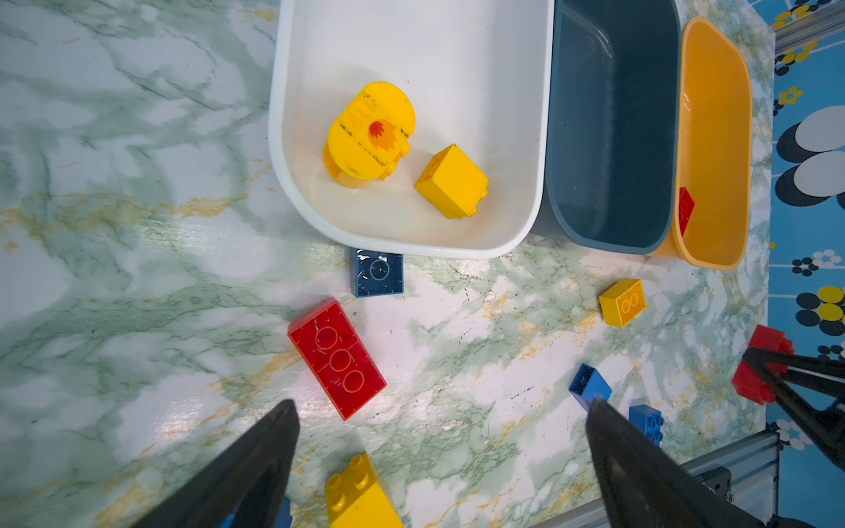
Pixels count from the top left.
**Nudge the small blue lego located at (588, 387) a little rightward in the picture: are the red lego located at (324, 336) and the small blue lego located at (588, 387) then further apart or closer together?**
further apart

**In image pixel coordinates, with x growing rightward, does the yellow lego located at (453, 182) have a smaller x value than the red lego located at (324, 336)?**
no

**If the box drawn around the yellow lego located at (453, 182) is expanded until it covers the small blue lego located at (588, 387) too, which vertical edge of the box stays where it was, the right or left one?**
left

